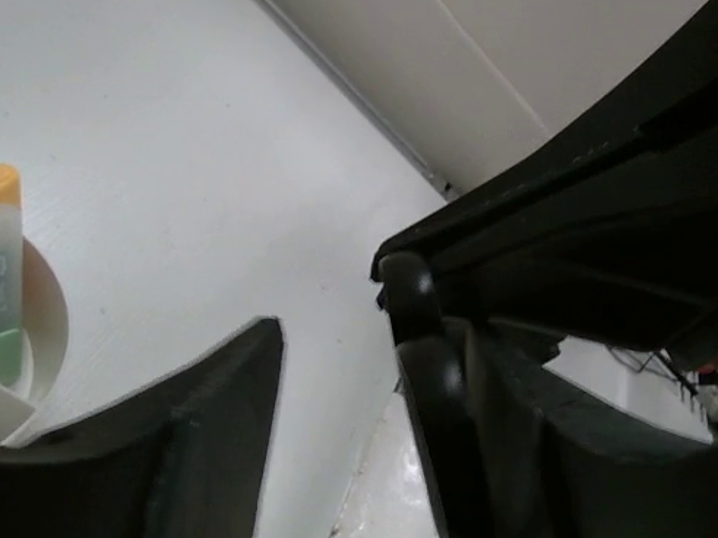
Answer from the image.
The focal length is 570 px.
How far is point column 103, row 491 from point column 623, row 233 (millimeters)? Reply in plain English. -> Point column 103, row 491 and point column 623, row 233 sit about 108mm from each other.
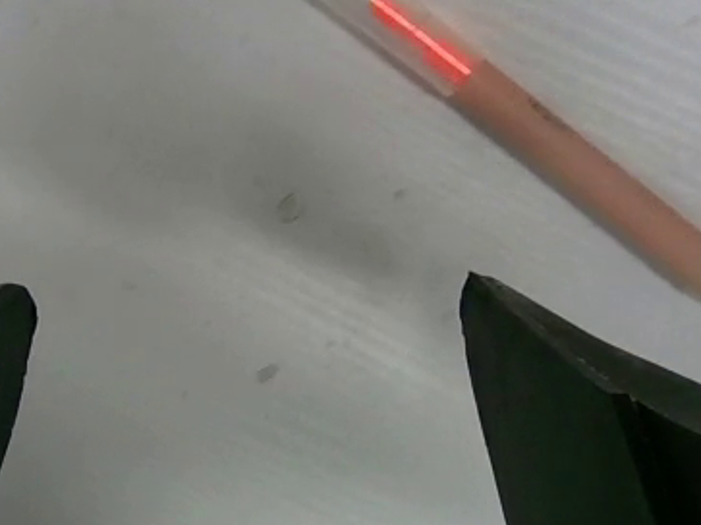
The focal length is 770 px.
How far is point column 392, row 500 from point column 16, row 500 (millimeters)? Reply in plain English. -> Point column 392, row 500 and point column 16, row 500 sit about 111mm from each other.
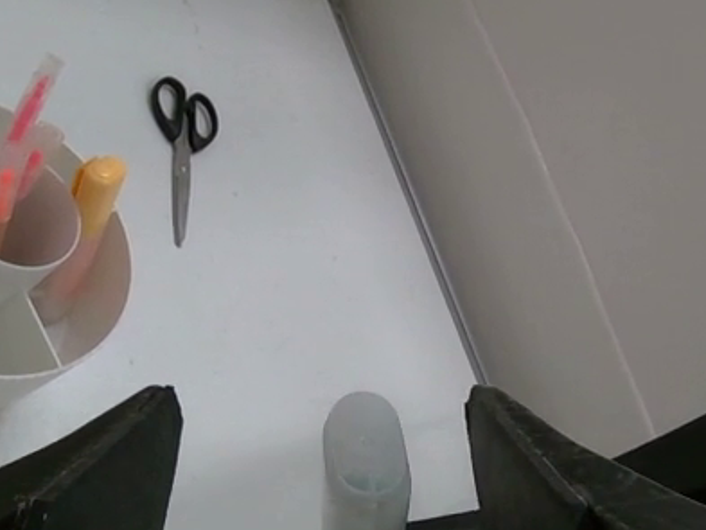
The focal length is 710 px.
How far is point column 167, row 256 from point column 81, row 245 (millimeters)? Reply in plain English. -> Point column 167, row 256 and point column 81, row 245 sit about 174mm from each other.
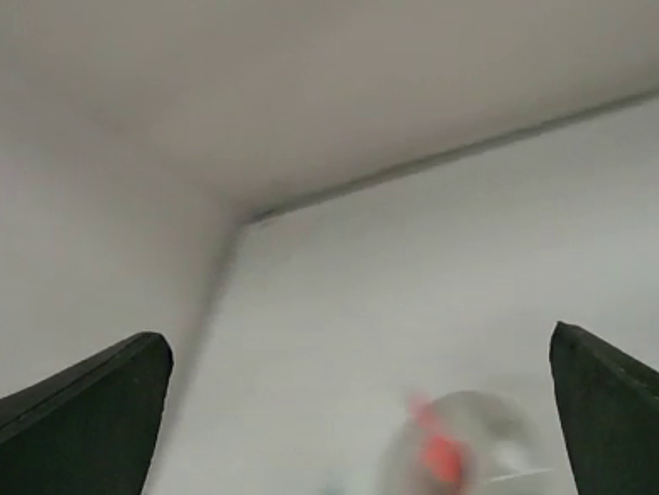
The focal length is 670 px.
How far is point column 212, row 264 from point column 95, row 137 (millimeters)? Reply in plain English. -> Point column 212, row 264 and point column 95, row 137 sit about 247mm from each other.
